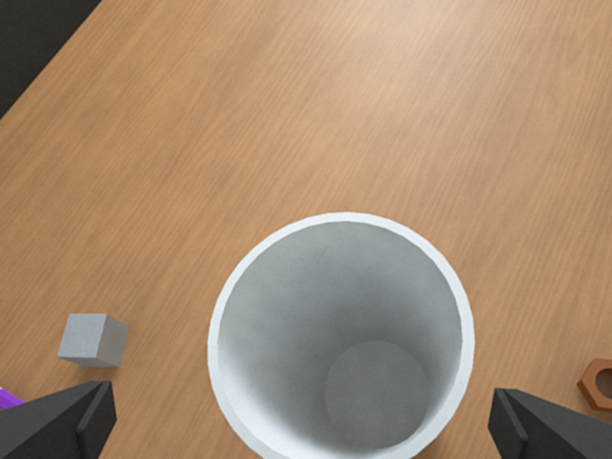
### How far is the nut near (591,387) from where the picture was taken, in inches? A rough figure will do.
Approximately 8 in.

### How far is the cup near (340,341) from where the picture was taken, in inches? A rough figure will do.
Approximately 9 in.

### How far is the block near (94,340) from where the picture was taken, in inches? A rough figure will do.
Approximately 10 in.

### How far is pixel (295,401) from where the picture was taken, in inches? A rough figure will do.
Approximately 8 in.

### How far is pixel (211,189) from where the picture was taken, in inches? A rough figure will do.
Approximately 12 in.

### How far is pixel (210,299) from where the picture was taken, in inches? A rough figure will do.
Approximately 11 in.

